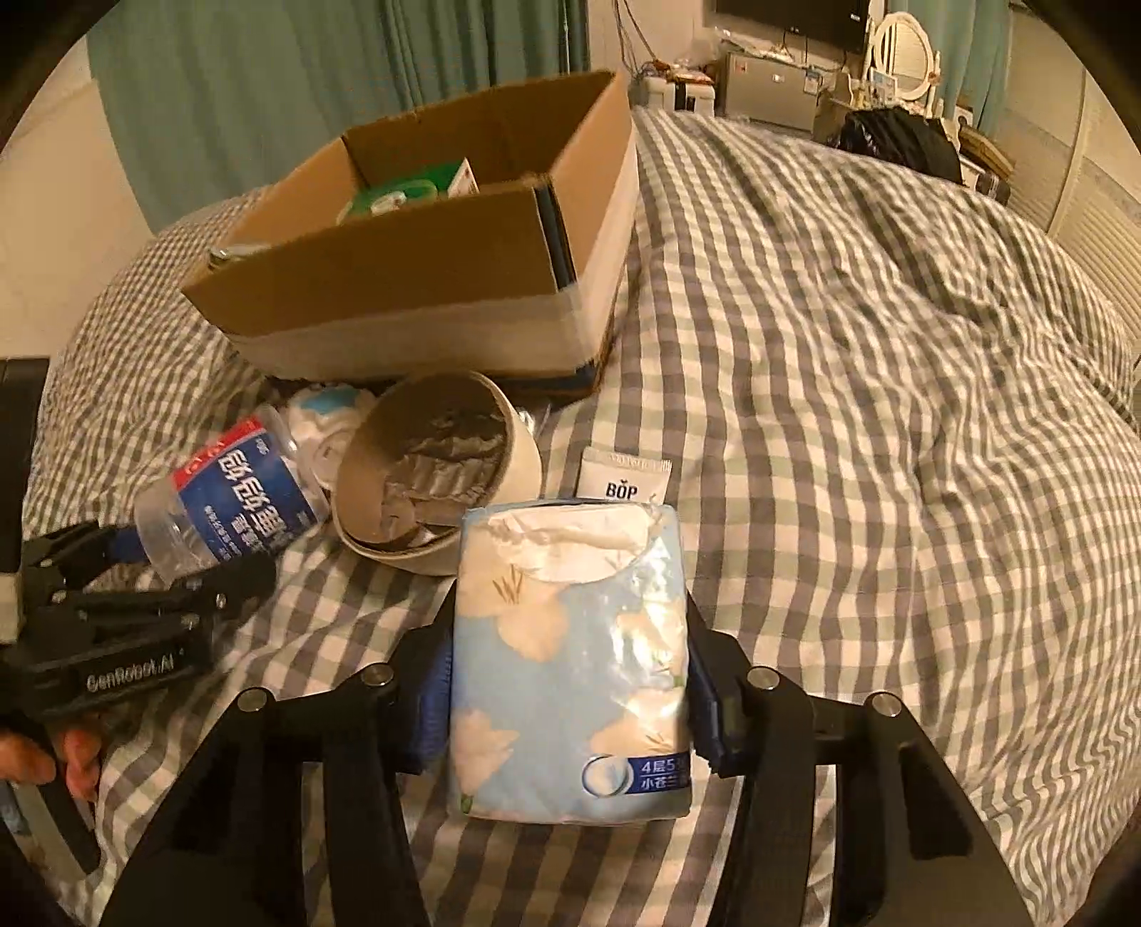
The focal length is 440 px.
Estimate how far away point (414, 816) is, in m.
0.109
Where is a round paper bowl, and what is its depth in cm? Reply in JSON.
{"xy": [436, 471], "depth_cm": 18.7}
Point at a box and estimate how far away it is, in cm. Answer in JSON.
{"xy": [443, 264], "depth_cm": 13.3}
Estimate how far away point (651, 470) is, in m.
0.162
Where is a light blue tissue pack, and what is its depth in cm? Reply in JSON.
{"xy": [571, 664], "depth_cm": 8.2}
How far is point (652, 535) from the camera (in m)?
0.096
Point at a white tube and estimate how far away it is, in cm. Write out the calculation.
Position in the image: (625, 478)
Edge pixels: (579, 470), (667, 487)
Size in pixels = sqrt((667 - 579)^2 + (487 - 470)^2) = 90 px
True size: about 3.3 cm
Distance = focal length * true size / size in pixels = 440 * 3.3 / 90 = 16.1 cm
